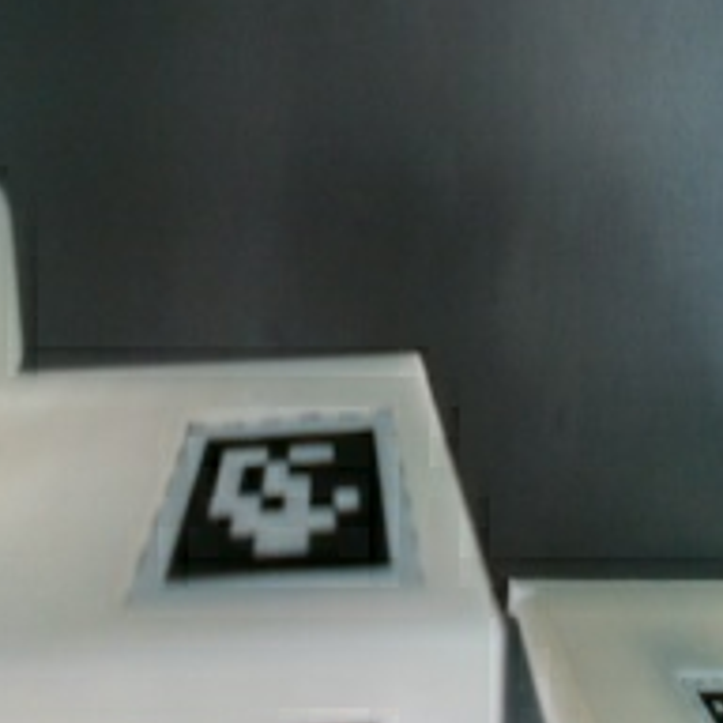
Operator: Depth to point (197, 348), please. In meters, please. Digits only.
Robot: 0.163
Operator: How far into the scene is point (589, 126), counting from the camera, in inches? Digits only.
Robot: 6.5
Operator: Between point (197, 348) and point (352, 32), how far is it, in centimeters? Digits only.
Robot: 6.4
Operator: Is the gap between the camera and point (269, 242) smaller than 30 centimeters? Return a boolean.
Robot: true
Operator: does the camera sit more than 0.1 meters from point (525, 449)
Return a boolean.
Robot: true
